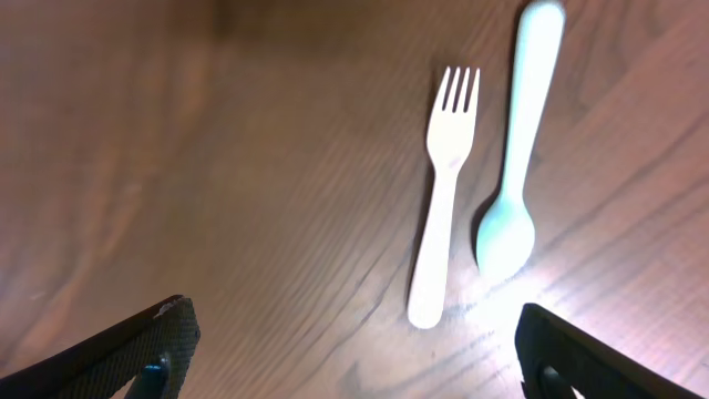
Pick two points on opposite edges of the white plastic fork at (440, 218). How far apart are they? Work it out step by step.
Real size: about 16.1 cm
Endpoints: (428, 327), (458, 69)
Apparent size = sqrt((458 - 428)^2 + (327 - 69)^2) = 260 px
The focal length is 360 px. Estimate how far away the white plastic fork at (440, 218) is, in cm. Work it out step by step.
Depth = focal length * real size / apparent size = 360 * 16.1 / 260 = 22.3 cm
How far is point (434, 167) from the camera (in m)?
0.214
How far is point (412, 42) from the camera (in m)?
0.197
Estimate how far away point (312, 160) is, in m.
0.218
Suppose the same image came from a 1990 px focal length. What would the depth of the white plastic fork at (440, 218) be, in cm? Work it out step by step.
Depth = focal length * real size / apparent size = 1990 * 16.1 / 260 = 123.2 cm
